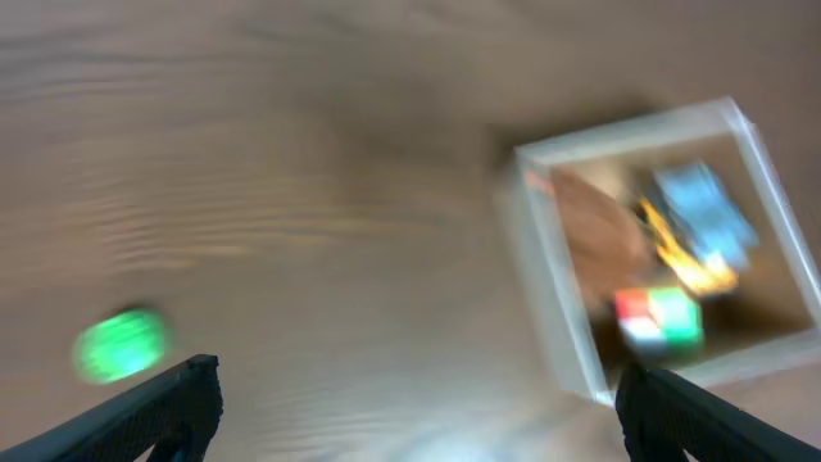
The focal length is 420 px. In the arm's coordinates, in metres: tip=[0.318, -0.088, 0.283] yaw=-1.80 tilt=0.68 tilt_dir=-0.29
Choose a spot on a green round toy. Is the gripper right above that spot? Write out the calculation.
Green round toy: at (121, 345)
Going straight down, the gripper lands at: (394, 340)
Gap right in the image ~ -0.233 m
Gap up in the image ~ -0.006 m
Image right, in the arm's axes = (cos(yaw), sin(yaw)) = (cos(-1.80), sin(-1.80)) = (-0.227, -0.974)
Image up, in the arm's axes = (-sin(yaw), cos(yaw)) = (0.974, -0.227)
Move = gap right * image right + gap up * image up = -0.233 * (-0.227, -0.974) + (-0.006) * (0.974, -0.227) = (0.047, 0.228) m
Goal = tip + move = (0.318, -0.088) + (0.047, 0.228) = (0.365, 0.140) m
Length of the move = sqrt(0.047**2 + 0.228**2) = 0.233 m
Lined up (within 0.02 m)? 0.233 >= 0.02, so no
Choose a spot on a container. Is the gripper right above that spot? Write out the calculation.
Container: at (762, 339)
Going straight down, the gripper lands at: (394, 340)
Gap right in the image ~ 0.302 m
Gap up in the image ~ 0.004 m
Image right, in the arm's axes = (cos(yaw), sin(yaw)) = (cos(-1.80), sin(-1.80)) = (-0.227, -0.974)
Image up, in the arm's axes = (-sin(yaw), cos(yaw)) = (0.974, -0.227)
Move = gap right * image right + gap up * image up = 0.302 * (-0.227, -0.974) + 0.004 * (0.974, -0.227) = (-0.065, -0.295) m
Goal = tip + move = (0.318, -0.088) + (-0.065, -0.295) = (0.253, -0.383) m
Length of the move = sqrt((-0.065)**2 + (-0.295)**2) = 0.302 m
Lined up (within 0.02 m)? 0.302 >= 0.02, so no
